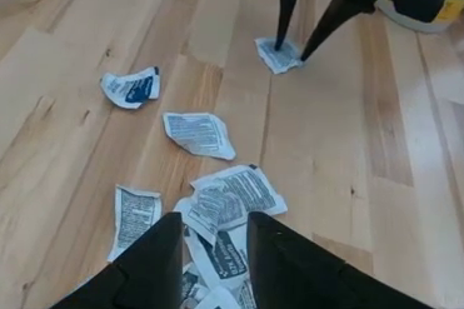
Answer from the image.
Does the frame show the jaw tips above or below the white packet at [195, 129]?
below
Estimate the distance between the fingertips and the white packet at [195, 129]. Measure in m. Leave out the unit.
0.207
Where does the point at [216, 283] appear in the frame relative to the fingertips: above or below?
below
